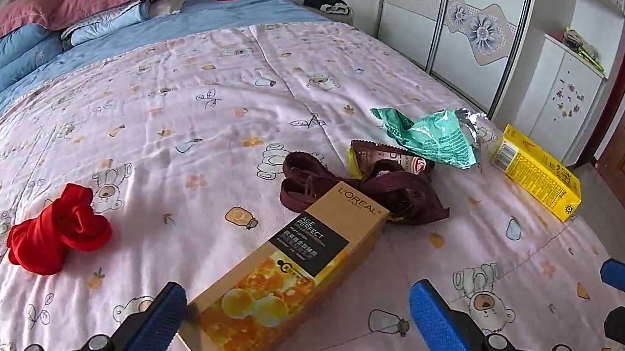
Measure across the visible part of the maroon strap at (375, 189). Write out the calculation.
Real size ~ 11.0 cm
Opposite edges: (284, 179), (437, 196)
Size in pixels = sqrt((437 - 284)**2 + (196 - 179)**2) = 154 px
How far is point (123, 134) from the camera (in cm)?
26.7
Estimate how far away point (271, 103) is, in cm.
30.2
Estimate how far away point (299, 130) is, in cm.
26.8
